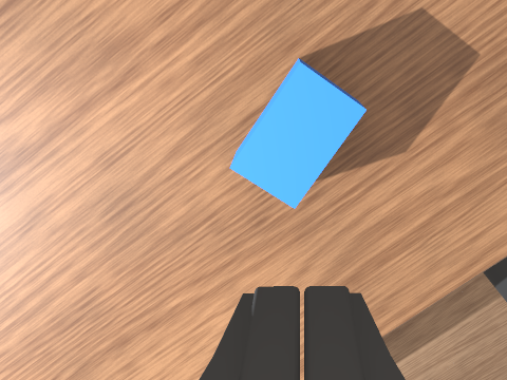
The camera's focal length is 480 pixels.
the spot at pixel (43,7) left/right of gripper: left
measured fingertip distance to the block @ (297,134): 0.112 m
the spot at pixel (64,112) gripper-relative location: left: 0.097 m; up: 0.018 m; forward: 0.133 m
